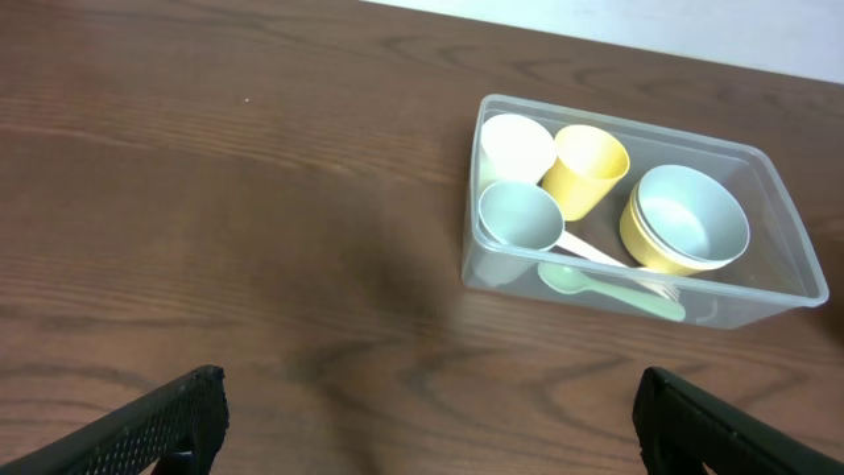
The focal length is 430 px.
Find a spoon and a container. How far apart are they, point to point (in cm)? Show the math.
Spoon: pixel (561, 277), depth ≈ 37.5 cm
Container: pixel (725, 285), depth ≈ 35.2 cm
Offset across the image ≈ 13.1 cm
Depth offset = 37.5 - 35.2 = 2.3 cm
Straight-line distance = √(offset across the image² + depth offset²) = √(13.1² + 2.3²) = 13.3 cm
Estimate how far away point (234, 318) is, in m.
0.378
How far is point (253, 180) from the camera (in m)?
0.458
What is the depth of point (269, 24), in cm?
59.7
